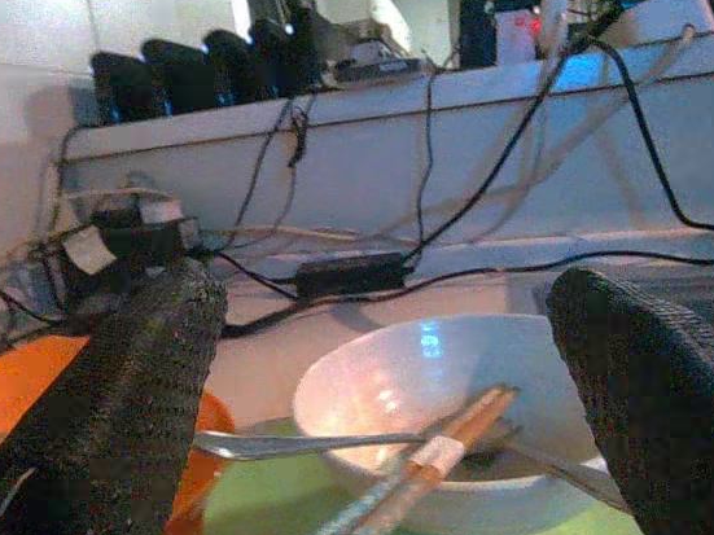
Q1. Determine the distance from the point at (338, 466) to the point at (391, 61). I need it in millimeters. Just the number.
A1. 452

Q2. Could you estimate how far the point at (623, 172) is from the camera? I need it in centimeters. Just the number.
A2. 57.1

